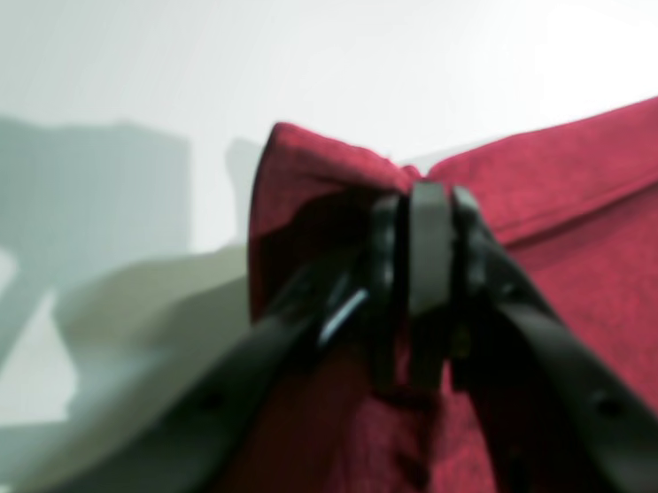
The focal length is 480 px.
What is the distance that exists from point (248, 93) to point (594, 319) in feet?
0.421

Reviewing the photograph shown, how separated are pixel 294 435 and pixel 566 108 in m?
0.138

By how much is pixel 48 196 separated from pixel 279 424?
0.101 m

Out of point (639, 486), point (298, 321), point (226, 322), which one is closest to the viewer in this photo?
point (639, 486)

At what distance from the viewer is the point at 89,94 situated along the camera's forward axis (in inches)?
5.66

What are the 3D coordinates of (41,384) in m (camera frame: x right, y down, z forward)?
(-0.069, 0.034, 0.132)

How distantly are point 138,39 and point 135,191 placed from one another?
1.73 inches

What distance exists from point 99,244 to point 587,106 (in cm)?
15.5

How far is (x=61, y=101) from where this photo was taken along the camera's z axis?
143 millimetres

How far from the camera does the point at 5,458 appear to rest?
129 mm

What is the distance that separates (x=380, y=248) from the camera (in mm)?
96

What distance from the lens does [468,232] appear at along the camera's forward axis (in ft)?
0.312

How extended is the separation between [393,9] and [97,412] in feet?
0.467

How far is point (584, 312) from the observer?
5.67 inches

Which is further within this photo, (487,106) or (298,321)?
(487,106)

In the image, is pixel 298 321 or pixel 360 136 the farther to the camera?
pixel 360 136

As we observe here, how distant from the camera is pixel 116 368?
133 millimetres

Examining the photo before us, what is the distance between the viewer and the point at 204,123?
14.4 cm

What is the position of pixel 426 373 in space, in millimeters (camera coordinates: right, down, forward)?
(21, 28, 103)

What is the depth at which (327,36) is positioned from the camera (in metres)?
0.151

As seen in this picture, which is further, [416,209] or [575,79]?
[575,79]

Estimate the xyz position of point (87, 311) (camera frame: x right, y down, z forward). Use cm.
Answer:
(-5.9, 1.6, 13.5)

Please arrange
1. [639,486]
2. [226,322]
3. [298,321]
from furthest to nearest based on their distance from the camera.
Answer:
[226,322], [298,321], [639,486]
